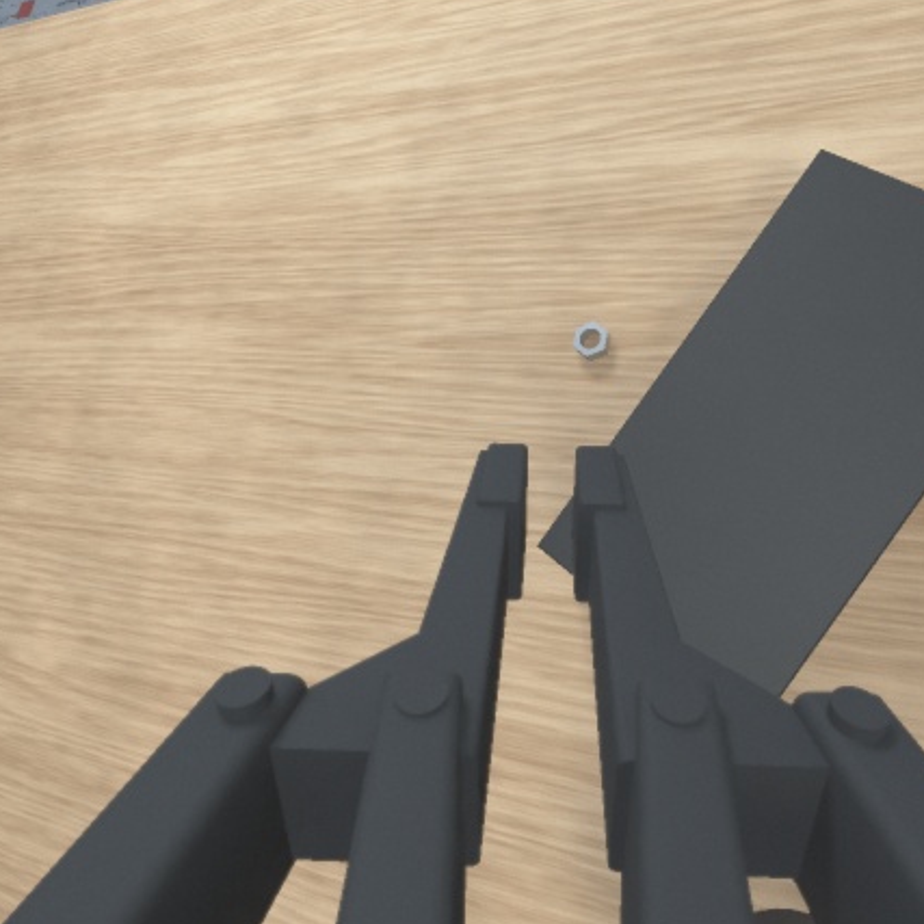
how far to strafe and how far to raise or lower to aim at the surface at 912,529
117 millimetres right and 64 millimetres down
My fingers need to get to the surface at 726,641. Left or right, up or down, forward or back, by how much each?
50 millimetres right, 80 millimetres down and 53 millimetres forward
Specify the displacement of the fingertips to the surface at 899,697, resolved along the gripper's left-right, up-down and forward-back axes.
108 millimetres right, 106 millimetres down and 59 millimetres forward
